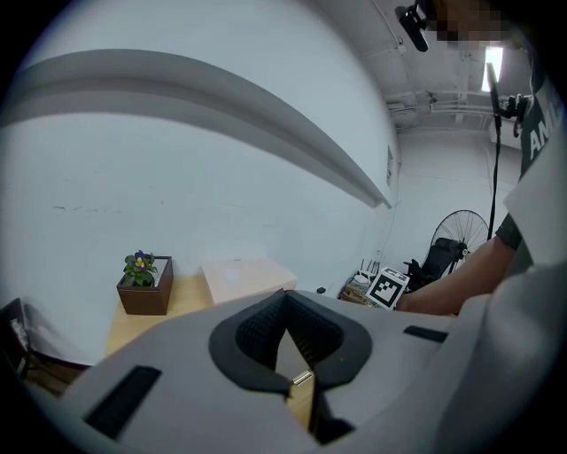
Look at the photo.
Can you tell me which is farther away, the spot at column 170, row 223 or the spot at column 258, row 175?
The farther one is the spot at column 258, row 175.
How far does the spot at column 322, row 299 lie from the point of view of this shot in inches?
Somewhere near 3.5 inches.
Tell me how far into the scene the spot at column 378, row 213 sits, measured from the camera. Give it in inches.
Somewhere near 68.7 inches.
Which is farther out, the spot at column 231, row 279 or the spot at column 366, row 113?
The more distant is the spot at column 366, row 113.
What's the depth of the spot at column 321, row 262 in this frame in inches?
Estimated at 40.7 inches.
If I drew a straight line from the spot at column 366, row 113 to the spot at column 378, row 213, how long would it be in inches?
About 54.8 inches, straight-line.
